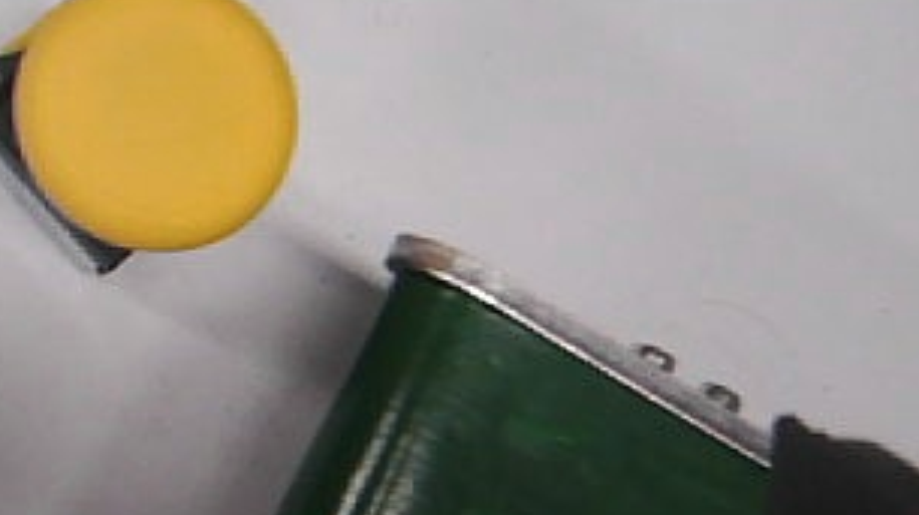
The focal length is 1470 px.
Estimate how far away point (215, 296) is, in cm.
27.8
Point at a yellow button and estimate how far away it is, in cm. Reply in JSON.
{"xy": [155, 103], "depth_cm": 20.0}
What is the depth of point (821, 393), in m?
0.32
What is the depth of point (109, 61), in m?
0.20
